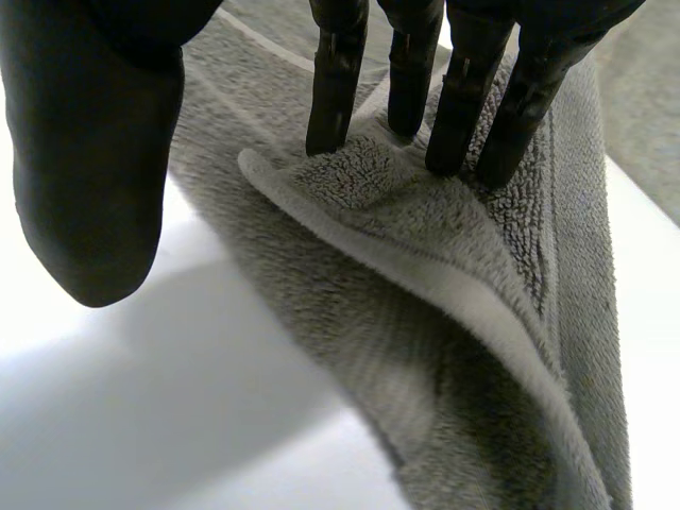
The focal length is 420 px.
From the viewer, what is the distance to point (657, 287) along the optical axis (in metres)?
0.45

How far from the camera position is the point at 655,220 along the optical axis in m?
0.53

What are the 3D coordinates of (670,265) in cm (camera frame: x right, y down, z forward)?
(39.2, 1.6, 48.5)

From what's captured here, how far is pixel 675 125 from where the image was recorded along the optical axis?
0.55 m

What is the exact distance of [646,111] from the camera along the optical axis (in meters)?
0.57

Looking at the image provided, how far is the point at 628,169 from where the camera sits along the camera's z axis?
0.60 metres

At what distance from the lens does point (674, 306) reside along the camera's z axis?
1.462 ft

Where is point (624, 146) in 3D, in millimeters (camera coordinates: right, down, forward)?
(416, -153, 599)

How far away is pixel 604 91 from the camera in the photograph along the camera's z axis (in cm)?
60.8

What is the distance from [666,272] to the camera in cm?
47.2

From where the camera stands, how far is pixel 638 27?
22.39 inches
